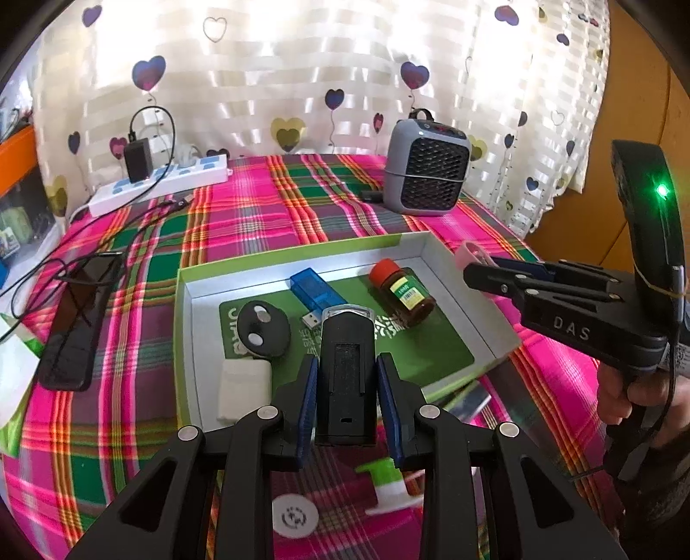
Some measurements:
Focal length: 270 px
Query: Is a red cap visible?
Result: Yep
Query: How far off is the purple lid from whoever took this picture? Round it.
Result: Purple lid not found
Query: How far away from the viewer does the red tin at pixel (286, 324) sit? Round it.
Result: Not in frame
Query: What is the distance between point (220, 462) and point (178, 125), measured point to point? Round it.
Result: 51 cm
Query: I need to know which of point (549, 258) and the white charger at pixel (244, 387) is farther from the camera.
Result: Point (549, 258)
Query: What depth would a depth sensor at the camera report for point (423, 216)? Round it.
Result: 35 cm
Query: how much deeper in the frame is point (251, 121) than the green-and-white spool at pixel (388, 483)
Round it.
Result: 28 cm
